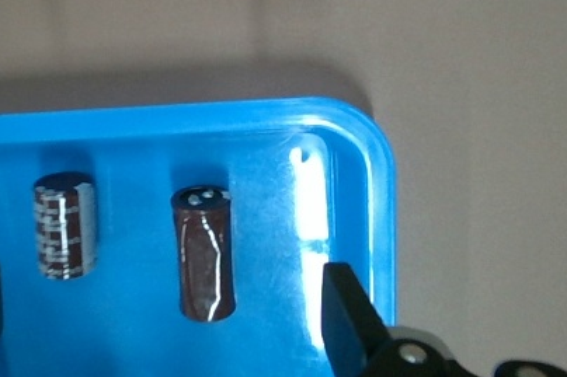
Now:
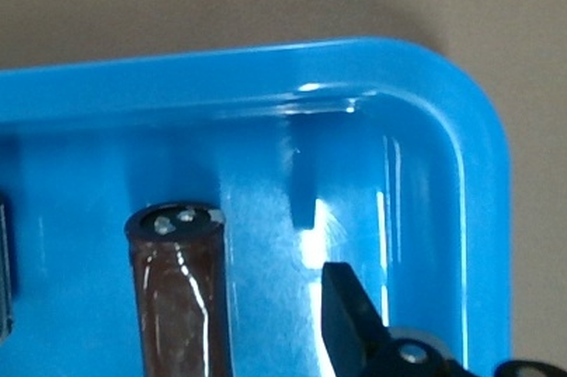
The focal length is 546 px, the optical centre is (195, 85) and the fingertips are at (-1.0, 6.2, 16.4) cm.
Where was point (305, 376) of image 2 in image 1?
[279, 295]
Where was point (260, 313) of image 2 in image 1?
[251, 255]
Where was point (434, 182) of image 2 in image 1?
[355, 181]
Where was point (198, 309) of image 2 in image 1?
[214, 250]
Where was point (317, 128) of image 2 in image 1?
[289, 143]
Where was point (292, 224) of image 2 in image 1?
[273, 201]
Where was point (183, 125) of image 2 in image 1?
[206, 141]
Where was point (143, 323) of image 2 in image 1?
[181, 256]
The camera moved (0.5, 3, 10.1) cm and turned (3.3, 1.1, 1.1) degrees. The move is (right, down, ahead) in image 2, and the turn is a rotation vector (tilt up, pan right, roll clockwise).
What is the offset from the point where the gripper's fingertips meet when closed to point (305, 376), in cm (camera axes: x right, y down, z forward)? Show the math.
In image 1: (279, 295)
Lens distortion: small
Without the rotation = (279, 295) rotated by (-3.3, -1.1, -1.1) degrees = (275, 330)
Shift in y = 330 - 376 = -46 px
Pixels from centre = 330 - 85 = 245 px
Depth = (focal length * move down - pixels from centre * move ahead) / shift = (546 * 3 - 245 * 10.1) / (-46) = (1638 - 2474.5) / (-46) = -836.5 / (-46) = 18.2 cm
Right of the camera = (x - centre x) * depth / focal length = (305 - 195) * 18.2 / 546 = 3.7 cm
Down from the camera = (y - centre y) * depth / focal length = (376 - 85) * 18.2 / 546 = 9.7 cm
Offset = (right, down, depth) - fingertips = (3.7, 9.7, 18.2) - (-1.0, 6.2, 16.4) = (4.7, 3.5, 1.8) cm
Between the fingers? no
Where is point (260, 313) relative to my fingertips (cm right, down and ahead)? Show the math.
In image 1: (251, 255)
Lens distortion: small
Without the rotation = (251, 255) rotated by (-3.3, -1.1, -1.1) degrees = (245, 289)
Shift in y = 289 - 313 = -24 px
Pixels from centre = 289 - 85 = 204 px
Depth = (focal length * move down - pixels from centre * move ahead) / shift = (546 * 3 - 204 * 10.1) / (-24) = (1638 - 2060.4) / (-24) = -422.4 / (-24) = 17.6 cm
Right of the camera = (x - centre x) * depth / focal length = (260 - 195) * 17.6 / 546 = 2.1 cm
Down from the camera = (y - centre y) * depth / focal length = (313 - 85) * 17.6 / 546 = 7.3 cm
Offset = (right, down, depth) - fingertips = (2.1, 7.3, 17.6) - (-1.0, 6.2, 16.4) = (3.1, 1.1, 1.2) cm
Between the fingers? maybe
